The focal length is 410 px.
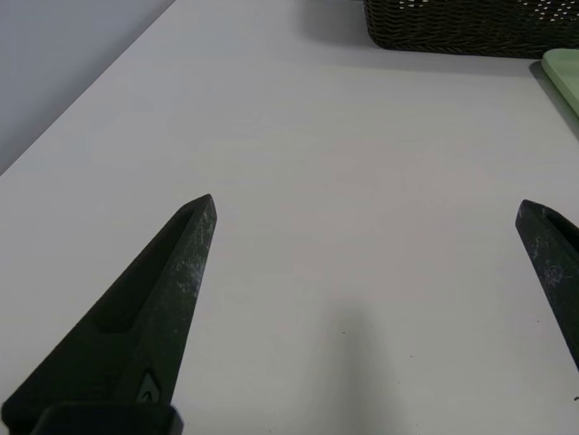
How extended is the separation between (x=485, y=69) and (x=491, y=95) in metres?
0.06

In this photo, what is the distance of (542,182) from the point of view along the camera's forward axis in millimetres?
267

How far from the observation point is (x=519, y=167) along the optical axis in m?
0.28

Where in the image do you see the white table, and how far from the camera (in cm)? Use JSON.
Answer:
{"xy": [346, 136], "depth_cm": 31.2}

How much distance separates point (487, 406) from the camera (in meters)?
0.16

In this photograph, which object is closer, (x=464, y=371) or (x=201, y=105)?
(x=464, y=371)

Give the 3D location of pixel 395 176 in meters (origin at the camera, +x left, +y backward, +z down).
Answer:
(-0.074, -0.276, -0.029)

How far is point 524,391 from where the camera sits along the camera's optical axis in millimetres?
167

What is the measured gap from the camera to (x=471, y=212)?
0.813ft

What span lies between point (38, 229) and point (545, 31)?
18.43 inches

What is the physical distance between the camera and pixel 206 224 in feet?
0.38

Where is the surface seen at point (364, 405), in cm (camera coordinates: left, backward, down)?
(-3.2, -16.7, 7.9)

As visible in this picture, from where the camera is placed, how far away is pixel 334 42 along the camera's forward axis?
1.465 feet

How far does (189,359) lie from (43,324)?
0.07 m

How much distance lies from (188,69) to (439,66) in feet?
0.82

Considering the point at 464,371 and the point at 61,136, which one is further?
the point at 61,136

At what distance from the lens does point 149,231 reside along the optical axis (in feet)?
0.81

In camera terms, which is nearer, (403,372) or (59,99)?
(403,372)
